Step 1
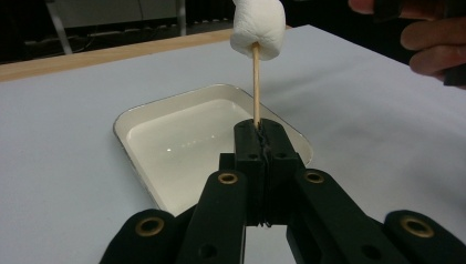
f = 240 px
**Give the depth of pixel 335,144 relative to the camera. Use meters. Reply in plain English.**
Pixel 335,144 lies at roughly 0.263 m from the camera.

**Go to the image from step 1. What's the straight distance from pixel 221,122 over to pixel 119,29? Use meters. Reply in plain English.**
A string stretched from pixel 221,122 to pixel 119,29 would measure 1.893 m.

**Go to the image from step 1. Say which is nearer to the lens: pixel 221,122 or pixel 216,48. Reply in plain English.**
Measured from the camera, the closer of pixel 221,122 and pixel 216,48 is pixel 221,122.

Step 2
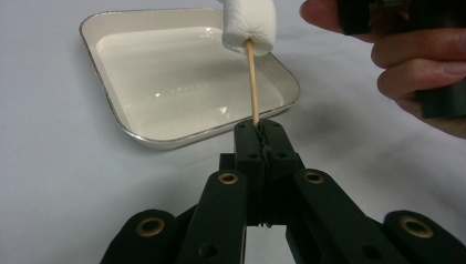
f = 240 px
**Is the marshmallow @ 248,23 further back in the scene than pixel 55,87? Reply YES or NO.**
NO

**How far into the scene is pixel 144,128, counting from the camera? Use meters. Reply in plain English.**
In camera coordinates, pixel 144,128 has a depth of 0.167 m.

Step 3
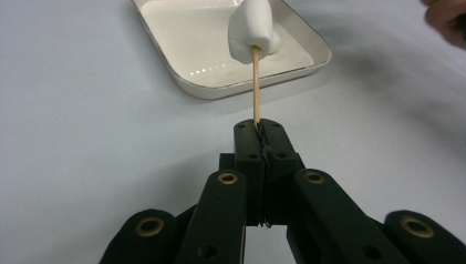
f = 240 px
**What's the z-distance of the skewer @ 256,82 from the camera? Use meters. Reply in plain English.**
The estimated depth of the skewer @ 256,82 from the camera is 0.134 m.

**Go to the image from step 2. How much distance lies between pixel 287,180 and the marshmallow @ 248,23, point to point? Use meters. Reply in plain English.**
The 3D distance between pixel 287,180 and the marshmallow @ 248,23 comes to 0.083 m.

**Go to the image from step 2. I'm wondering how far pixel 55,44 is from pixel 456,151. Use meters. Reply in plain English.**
The distance of pixel 456,151 from pixel 55,44 is about 0.387 m.

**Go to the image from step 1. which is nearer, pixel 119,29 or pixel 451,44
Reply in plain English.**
Comparing pixel 119,29 with pixel 451,44, the nearer to the camera is pixel 451,44.

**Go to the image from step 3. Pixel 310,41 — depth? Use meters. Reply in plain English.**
The camera sees pixel 310,41 at a depth of 0.234 m.

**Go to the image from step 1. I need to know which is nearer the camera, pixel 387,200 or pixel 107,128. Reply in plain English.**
Of pixel 387,200 and pixel 107,128, the lower depth value goes to pixel 387,200.

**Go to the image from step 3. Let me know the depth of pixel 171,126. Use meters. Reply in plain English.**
Looking through the camera, pixel 171,126 is about 0.159 m away.

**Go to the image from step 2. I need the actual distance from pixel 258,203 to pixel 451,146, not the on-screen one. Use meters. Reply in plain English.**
Measured in 3D, the distance from pixel 258,203 to pixel 451,146 is 0.272 m.

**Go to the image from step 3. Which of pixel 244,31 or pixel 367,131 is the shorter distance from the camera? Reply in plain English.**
Comparing how far pixel 244,31 and pixel 367,131 are from the camera, the nearer is pixel 244,31.

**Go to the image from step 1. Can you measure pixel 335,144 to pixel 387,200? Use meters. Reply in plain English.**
Straight-line distance, pixel 335,144 to pixel 387,200: 0.073 m.

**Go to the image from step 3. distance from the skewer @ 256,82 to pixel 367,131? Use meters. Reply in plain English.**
The segment joining the skewer @ 256,82 and pixel 367,131 has a length of 0.118 m.

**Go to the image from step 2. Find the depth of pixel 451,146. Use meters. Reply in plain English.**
The distance from the camera to pixel 451,146 is 0.244 m.

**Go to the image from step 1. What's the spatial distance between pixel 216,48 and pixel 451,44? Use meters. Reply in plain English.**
The 3D distance between pixel 216,48 and pixel 451,44 comes to 0.325 m.

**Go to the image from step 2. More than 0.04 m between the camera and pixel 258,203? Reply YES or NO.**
YES

